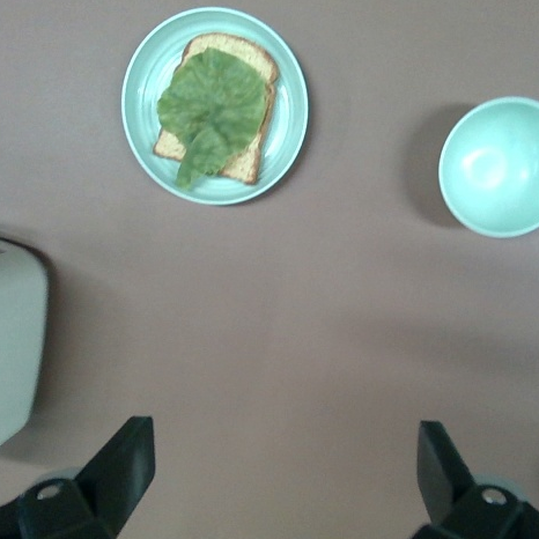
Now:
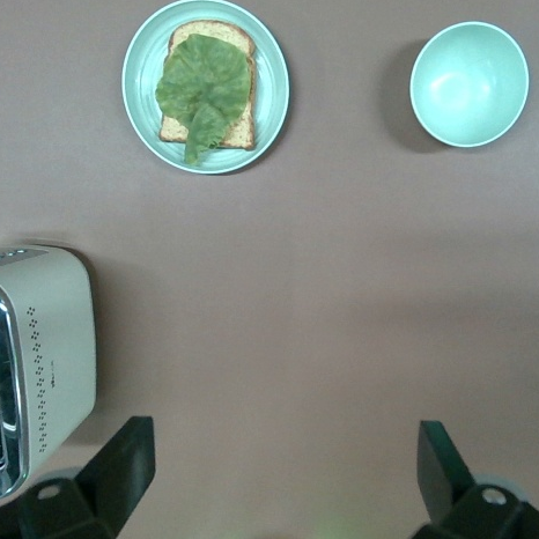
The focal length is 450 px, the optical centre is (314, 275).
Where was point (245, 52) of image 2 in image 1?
[266, 78]
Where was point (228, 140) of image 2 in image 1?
[228, 170]
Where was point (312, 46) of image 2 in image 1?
[342, 86]
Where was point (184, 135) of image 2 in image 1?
[181, 155]
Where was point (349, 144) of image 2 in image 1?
[362, 200]
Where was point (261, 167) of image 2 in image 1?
[260, 205]
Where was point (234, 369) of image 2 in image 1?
[187, 414]
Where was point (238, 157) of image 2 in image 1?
[236, 190]
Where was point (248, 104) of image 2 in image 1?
[257, 136]
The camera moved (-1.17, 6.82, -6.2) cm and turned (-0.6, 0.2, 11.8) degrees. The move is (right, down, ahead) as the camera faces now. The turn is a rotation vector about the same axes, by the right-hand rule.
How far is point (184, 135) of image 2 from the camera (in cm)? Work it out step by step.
In image 1: (181, 155)
Lens distortion: small
Corrected for the turn = (181, 155) rotated by (0.6, -0.2, -11.8) degrees = (157, 180)
Shift in y = 180 - 135 = 45 px
Pixels from centre = 180 - 275 = -95 px
Depth = (focal length × move down - pixels from centre × move ahead) / shift = (450 × 6.82 - (-95) × (-6.2)) / 45 = (3069 - 589) / 45 = 2480 / 45 = 55.1 cm
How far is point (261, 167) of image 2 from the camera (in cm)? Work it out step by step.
In image 1: (260, 205)
Lens distortion: small
Corrected for the turn = (260, 205) rotated by (0.6, -0.2, -11.8) degrees = (245, 213)
Shift in y = 213 - 167 = 46 px
Pixels from centre = 213 - 275 = -62 px
Depth = (focal length × move down - pixels from centre × move ahead) / shift = (450 × 6.82 - (-62) × (-6.2)) / 46 = (3069 - 384.4) / 46 = 2684.6 / 46 = 58.4 cm
